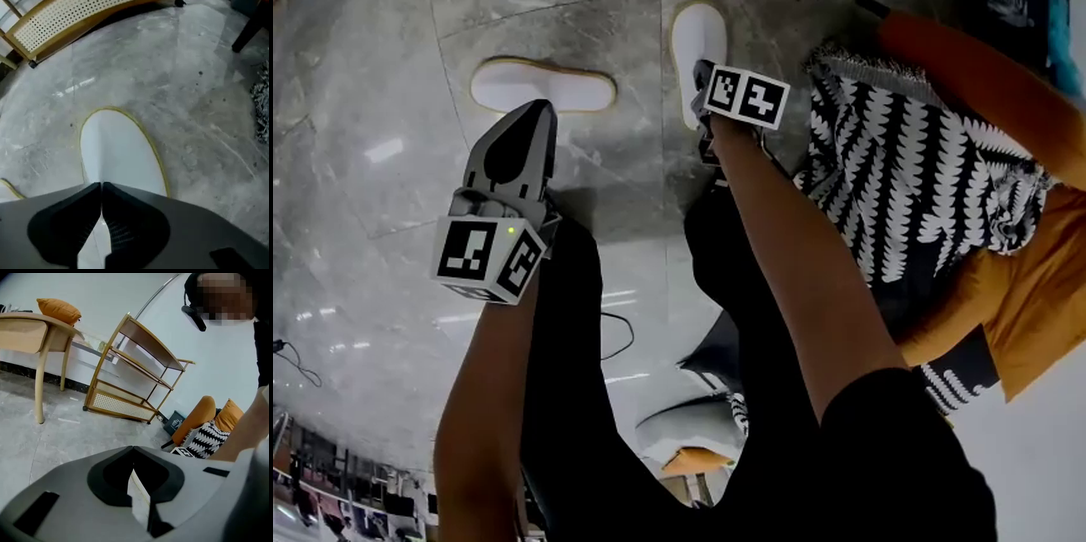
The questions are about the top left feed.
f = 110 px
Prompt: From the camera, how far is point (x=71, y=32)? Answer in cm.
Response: 27.5 cm

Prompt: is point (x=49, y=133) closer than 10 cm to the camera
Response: no

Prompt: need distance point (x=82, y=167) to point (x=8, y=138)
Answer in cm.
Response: 31.0 cm

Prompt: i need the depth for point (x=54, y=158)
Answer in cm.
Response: 18.4 cm

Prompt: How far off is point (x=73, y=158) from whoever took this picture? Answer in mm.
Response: 179 mm

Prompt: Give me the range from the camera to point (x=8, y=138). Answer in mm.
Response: 224 mm

